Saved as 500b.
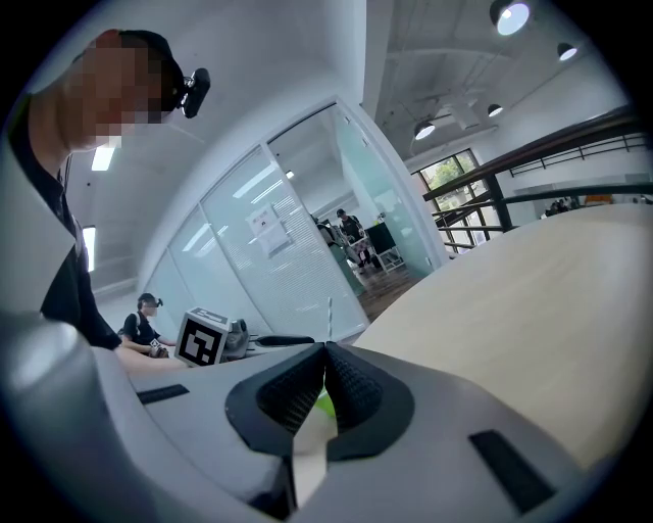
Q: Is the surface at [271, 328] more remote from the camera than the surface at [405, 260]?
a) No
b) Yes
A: a
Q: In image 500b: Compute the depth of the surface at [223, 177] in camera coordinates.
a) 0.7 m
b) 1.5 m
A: b
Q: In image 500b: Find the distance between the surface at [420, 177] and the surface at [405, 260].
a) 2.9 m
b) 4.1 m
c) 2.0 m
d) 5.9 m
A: b
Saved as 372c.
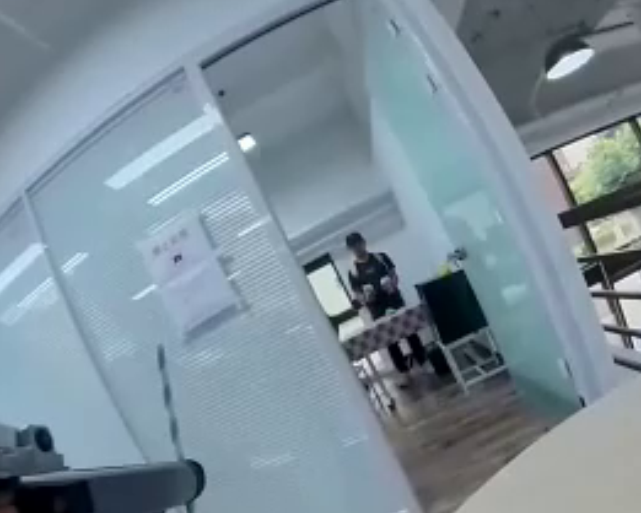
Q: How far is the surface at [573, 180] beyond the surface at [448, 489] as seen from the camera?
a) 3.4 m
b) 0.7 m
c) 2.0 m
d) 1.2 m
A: a
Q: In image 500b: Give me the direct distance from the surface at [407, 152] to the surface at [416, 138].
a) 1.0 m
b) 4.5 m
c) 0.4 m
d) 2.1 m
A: a
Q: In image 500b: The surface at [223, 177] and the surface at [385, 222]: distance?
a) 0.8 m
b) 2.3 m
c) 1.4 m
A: b
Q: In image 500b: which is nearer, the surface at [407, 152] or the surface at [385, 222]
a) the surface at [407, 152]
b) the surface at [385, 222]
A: b
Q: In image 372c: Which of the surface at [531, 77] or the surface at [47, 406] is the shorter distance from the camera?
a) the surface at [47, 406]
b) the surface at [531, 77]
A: a
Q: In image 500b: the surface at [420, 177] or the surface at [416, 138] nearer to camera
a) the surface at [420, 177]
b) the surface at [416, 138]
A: b
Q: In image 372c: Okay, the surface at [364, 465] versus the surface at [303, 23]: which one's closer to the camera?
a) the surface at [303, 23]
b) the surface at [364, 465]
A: b
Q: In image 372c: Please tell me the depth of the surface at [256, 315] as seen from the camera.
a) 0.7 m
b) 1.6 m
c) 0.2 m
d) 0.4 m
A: b
